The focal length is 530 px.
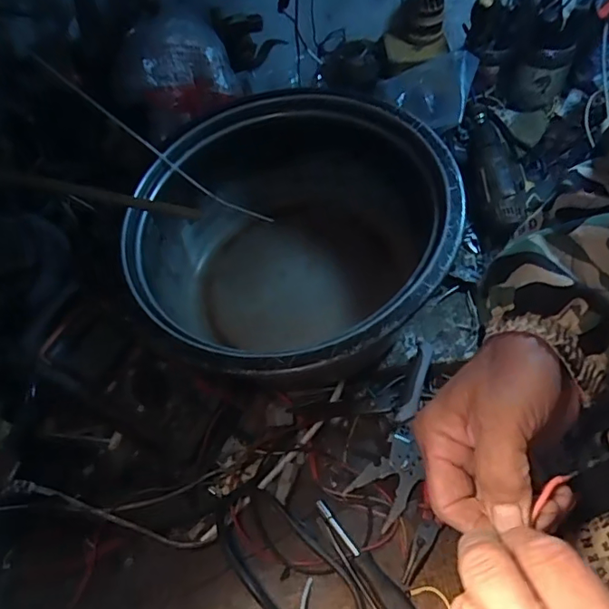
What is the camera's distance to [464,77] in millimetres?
708

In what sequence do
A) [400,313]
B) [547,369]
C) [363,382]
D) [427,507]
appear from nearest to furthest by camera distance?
[547,369] < [400,313] < [427,507] < [363,382]

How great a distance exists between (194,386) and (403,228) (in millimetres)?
325

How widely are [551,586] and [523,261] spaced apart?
0.174 meters

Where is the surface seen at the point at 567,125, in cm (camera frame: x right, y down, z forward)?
(39.9, -27.1, 79.9)

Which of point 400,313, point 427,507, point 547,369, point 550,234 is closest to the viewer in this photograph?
point 547,369

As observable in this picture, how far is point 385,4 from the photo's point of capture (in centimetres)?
81.8

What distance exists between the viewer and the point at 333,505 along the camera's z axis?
1.812ft

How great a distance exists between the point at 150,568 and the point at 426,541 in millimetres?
274

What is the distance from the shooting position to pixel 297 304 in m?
0.664

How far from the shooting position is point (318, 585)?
20.01 inches

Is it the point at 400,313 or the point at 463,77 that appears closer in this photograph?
the point at 400,313

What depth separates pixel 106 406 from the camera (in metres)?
0.539

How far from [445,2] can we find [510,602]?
878 mm

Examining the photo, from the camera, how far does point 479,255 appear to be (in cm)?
68.9

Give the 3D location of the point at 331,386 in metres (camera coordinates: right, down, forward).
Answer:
(0.031, 0.094, 0.604)

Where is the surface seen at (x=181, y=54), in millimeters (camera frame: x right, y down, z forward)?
(-147, -298, 629)

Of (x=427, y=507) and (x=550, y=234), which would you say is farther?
(x=427, y=507)

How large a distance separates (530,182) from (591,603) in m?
0.598

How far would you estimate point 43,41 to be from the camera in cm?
68.8

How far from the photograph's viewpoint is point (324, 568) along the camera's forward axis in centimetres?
51.5

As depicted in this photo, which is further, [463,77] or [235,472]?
[463,77]

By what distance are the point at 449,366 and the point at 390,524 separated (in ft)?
0.631
